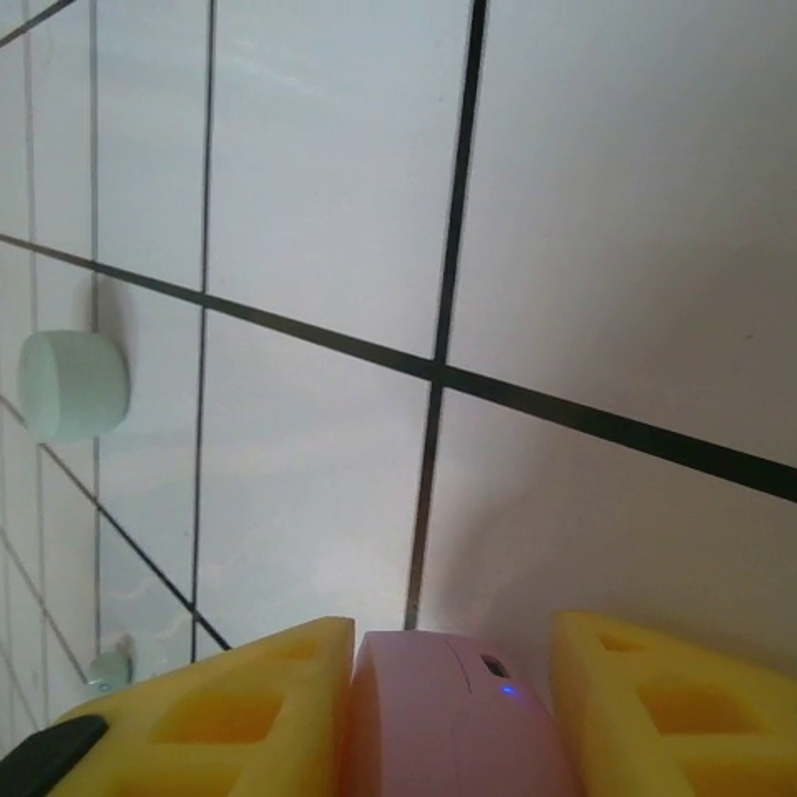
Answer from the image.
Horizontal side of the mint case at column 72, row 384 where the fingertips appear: right
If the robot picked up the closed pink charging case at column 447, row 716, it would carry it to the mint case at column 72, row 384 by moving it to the left in the frame.
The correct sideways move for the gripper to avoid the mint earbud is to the right.
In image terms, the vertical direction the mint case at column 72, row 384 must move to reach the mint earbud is down.
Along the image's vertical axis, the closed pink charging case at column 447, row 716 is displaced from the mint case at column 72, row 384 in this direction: down.
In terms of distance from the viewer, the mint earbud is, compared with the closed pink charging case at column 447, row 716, farther.
